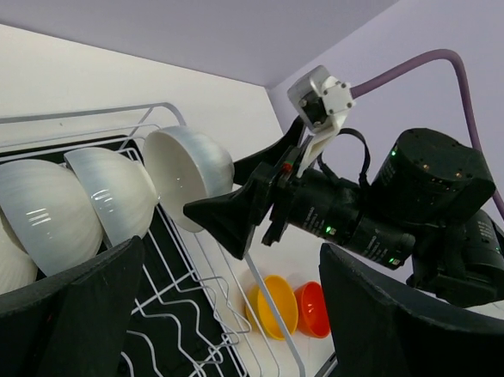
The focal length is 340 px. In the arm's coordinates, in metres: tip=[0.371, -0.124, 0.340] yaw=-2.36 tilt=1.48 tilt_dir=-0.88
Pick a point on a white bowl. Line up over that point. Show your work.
White bowl: pixel (43, 199)
Spot straight below the gripper: (15, 340)
Error right in the image ≈ -0.048 m (measured in the arm's xy plane; from this camera angle, the point appears right of the landing spot)
Error up in the image ≈ 0.082 m
Image right, in the arm's axes = (cos(yaw), sin(yaw)) = (cos(-2.36), sin(-2.36)) = (-0.710, -0.704)
Image up, in the arm's axes = (-sin(yaw), cos(yaw)) = (0.704, -0.710)
Move = error right × image right + error up × image up = -0.048 × (-0.710, -0.704) + 0.082 × (0.704, -0.710) = (0.092, -0.024) m
New position = tip + move = (0.371, -0.124) + (0.092, -0.024) = (0.463, -0.148) m
Distance to move = √(0.092² + (-0.024)²) = 0.095 m
Lined up before moving (within 0.02 m)? 0.095 ≥ 0.02, so no
